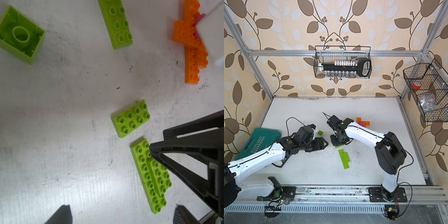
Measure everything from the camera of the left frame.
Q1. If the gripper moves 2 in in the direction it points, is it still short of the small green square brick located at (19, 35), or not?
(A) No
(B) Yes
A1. B

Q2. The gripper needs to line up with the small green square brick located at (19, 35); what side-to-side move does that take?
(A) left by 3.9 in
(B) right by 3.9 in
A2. A

